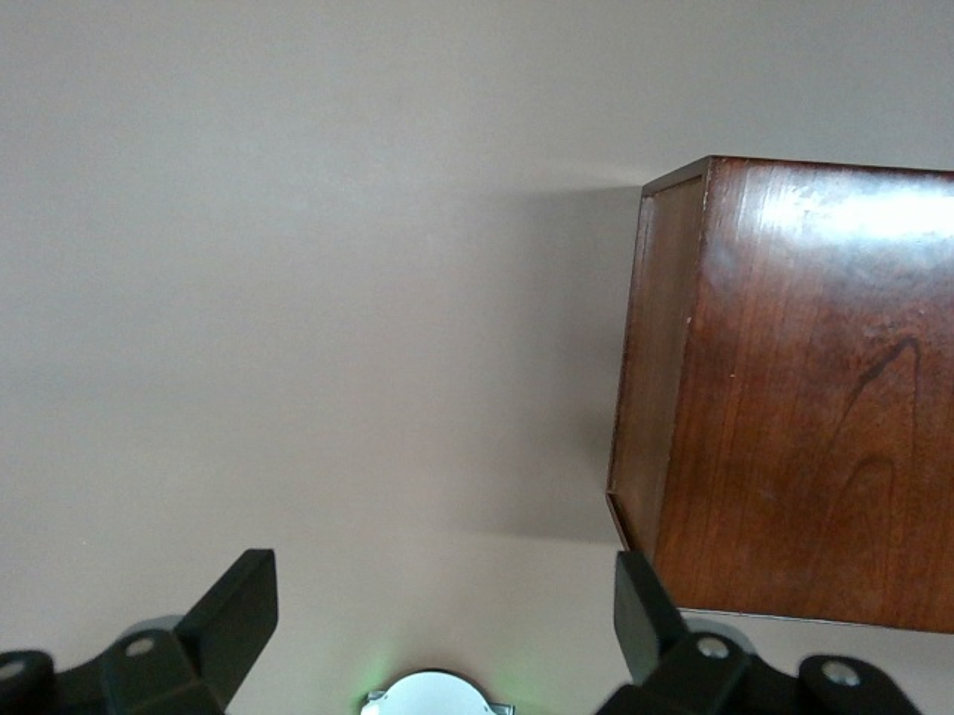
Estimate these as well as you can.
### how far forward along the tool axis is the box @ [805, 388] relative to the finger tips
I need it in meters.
0.255 metres

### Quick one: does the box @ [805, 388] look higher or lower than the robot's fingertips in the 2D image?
higher

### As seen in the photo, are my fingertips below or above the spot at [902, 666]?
above

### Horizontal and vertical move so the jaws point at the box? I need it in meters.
0.245 metres to the right and 0.023 metres up

